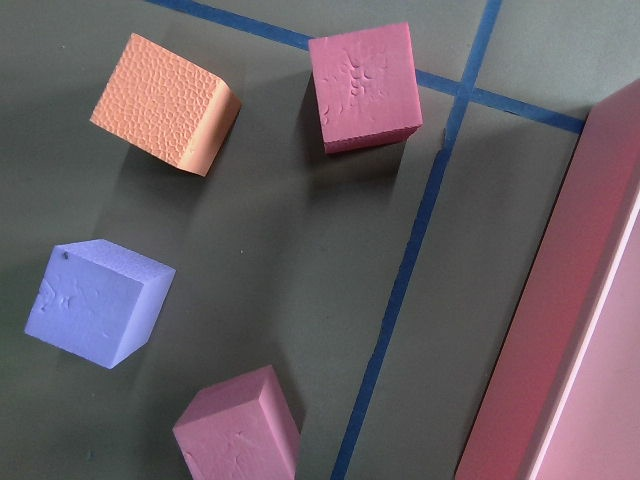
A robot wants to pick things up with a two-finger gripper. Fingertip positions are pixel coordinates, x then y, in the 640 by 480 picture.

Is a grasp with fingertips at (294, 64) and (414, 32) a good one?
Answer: Yes

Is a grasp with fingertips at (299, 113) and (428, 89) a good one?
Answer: Yes

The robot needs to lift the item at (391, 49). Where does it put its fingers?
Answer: [[301, 106], [424, 84]]

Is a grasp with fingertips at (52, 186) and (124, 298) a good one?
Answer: No

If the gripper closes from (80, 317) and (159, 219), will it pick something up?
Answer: No

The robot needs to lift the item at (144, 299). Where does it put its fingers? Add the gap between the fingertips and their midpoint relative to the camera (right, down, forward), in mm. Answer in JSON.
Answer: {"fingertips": [[71, 241], [138, 355]], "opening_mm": 90, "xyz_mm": [-147, 41, 315]}

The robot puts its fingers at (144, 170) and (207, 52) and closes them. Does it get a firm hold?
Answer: Yes

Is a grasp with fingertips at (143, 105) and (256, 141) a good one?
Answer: No

